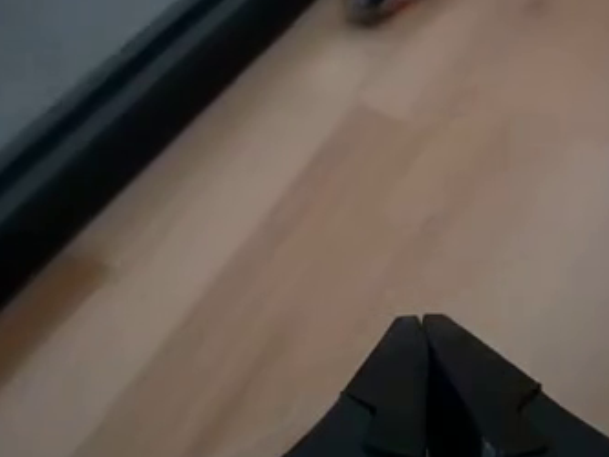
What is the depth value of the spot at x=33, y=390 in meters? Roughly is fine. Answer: 0.14 m.
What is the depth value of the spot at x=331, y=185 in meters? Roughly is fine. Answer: 0.15 m.
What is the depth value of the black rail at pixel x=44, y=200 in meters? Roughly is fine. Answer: 0.15 m.
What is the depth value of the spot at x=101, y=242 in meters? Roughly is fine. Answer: 0.16 m.
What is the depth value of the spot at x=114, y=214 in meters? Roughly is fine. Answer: 0.16 m.
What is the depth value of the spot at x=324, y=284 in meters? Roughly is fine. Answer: 0.14 m.
